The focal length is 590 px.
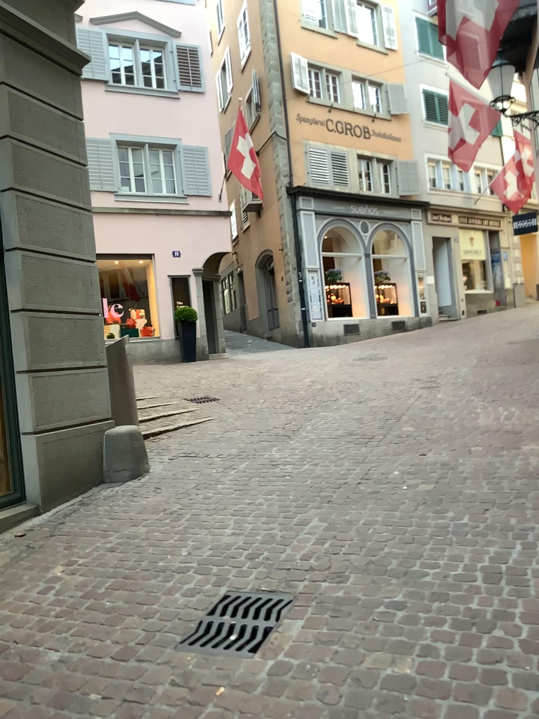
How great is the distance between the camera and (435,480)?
13.6 ft

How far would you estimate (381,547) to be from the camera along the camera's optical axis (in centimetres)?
317

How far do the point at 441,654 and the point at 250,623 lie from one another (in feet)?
2.72

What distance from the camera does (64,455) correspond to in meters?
4.91

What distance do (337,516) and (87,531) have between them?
1691 millimetres

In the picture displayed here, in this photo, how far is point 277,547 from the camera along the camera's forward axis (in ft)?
11.1

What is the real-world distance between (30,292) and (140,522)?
201cm

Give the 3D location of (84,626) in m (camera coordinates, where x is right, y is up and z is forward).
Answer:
(-0.85, -1.26, 2.73)

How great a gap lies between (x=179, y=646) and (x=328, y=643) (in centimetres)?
63

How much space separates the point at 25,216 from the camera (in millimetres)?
4707

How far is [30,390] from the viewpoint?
181 inches

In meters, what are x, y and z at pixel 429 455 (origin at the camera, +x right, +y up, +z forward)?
(1.31, -0.84, 4.83)

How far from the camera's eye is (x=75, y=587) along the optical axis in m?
3.16

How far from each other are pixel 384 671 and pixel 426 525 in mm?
1357

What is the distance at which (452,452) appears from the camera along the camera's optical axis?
482cm

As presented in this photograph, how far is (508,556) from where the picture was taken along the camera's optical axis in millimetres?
2852

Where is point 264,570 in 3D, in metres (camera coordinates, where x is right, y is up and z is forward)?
(-0.02, -1.15, 3.12)
